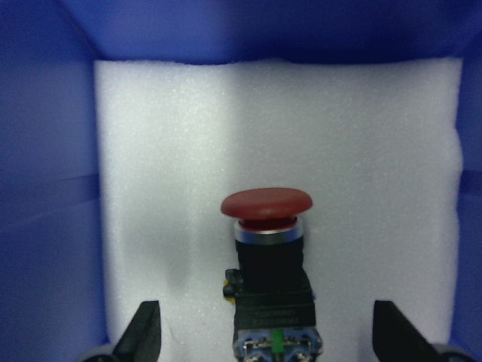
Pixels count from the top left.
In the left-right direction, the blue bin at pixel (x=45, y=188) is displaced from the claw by 3.5 inches to the left.
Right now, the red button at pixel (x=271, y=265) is 1.2 inches from the gripper tips.
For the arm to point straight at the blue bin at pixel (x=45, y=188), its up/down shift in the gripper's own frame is 2.3 inches up.
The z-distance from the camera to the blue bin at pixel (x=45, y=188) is 5.3 inches.
